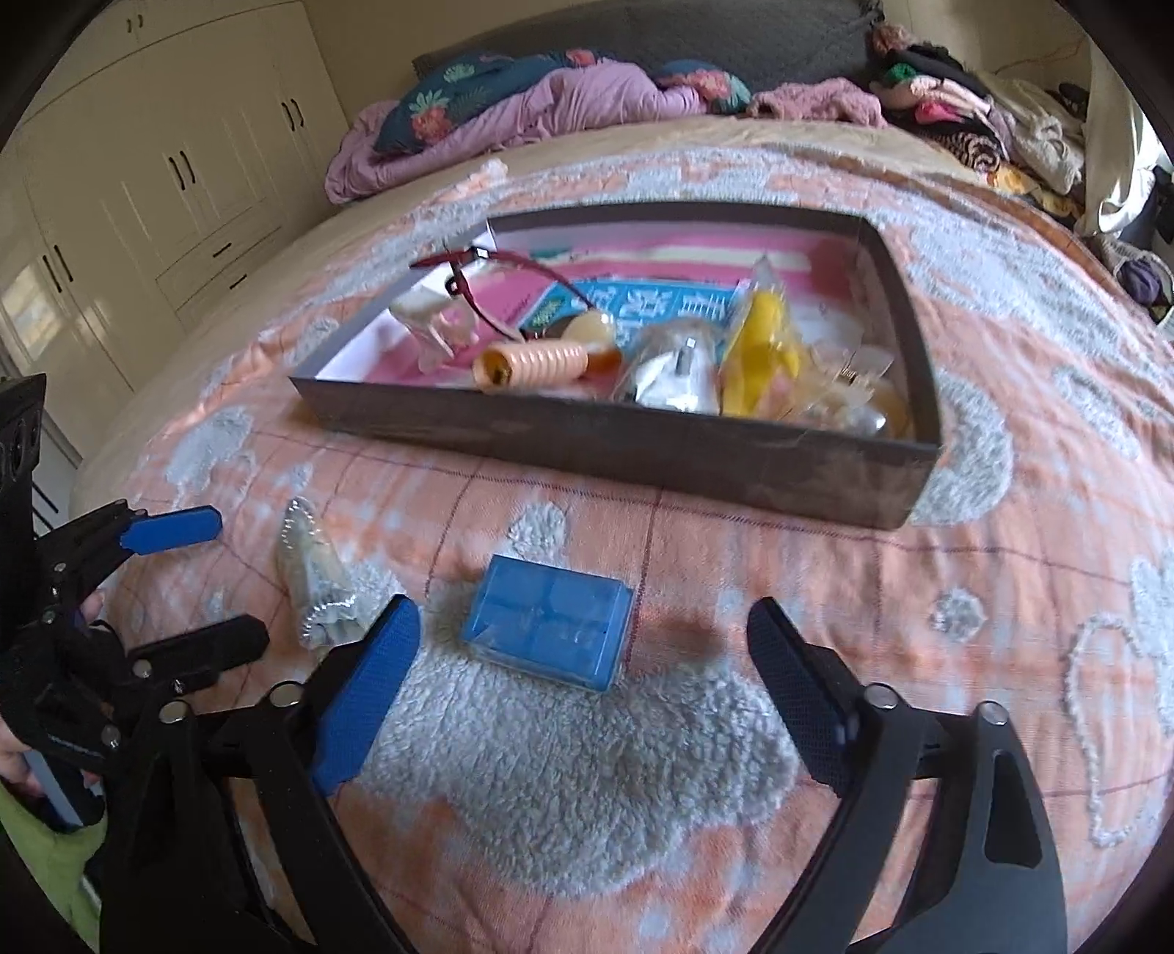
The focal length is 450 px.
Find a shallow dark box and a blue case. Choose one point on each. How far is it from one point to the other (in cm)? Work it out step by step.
Shallow dark box: pixel (825, 475), depth ≈ 12.1 cm
Blue case: pixel (540, 621), depth ≈ 11.9 cm
Gap across the image ≈ 9.3 cm
Depth gap = 12.1 - 11.9 = 0.2 cm
Straight-line distance = √(gap across the image² + depth gap²) = √(9.3² + 0.2²) = 9.3 cm
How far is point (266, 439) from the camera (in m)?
0.248
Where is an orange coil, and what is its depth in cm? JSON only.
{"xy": [511, 362], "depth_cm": 14.5}
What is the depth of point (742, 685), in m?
0.113
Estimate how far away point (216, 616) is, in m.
0.166
